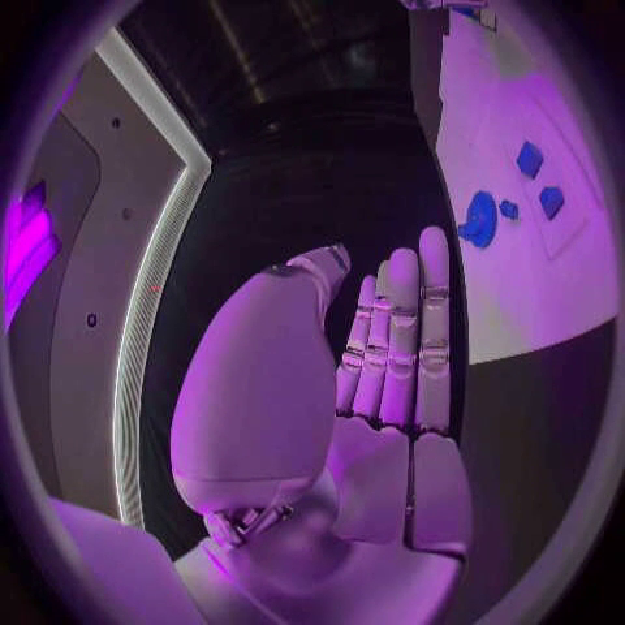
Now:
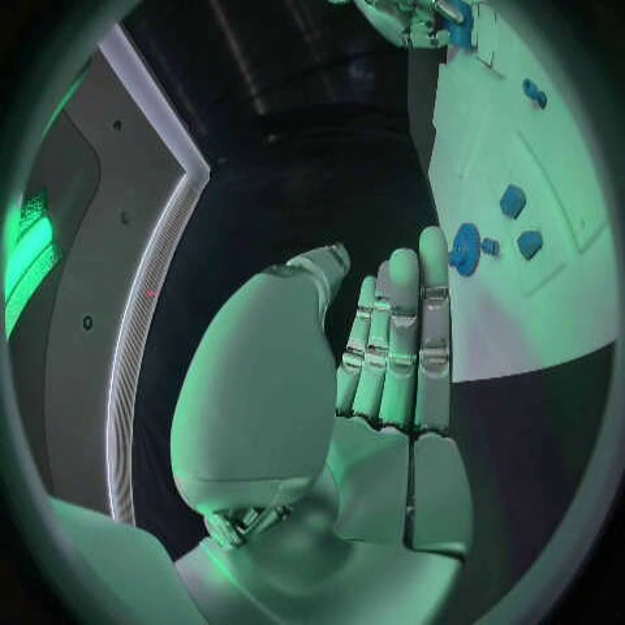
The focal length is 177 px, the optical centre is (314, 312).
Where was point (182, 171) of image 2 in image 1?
[183, 164]
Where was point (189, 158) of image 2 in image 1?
[189, 151]
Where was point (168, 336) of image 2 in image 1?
[172, 331]
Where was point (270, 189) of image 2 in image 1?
[271, 178]
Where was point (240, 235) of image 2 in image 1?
[242, 225]
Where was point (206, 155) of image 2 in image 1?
[206, 147]
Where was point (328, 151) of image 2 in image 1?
[330, 137]
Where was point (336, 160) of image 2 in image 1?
[339, 146]
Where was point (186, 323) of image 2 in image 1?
[190, 317]
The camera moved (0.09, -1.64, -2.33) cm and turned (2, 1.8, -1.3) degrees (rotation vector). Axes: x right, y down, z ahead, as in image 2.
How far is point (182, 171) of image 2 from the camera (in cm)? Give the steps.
Match in image 1: (183, 164)
Lens distortion: too large to triangulate
Depth: about 112.5 cm
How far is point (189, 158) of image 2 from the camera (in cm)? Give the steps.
Match in image 1: (189, 151)
Lens distortion: too large to triangulate
Depth: about 110.8 cm
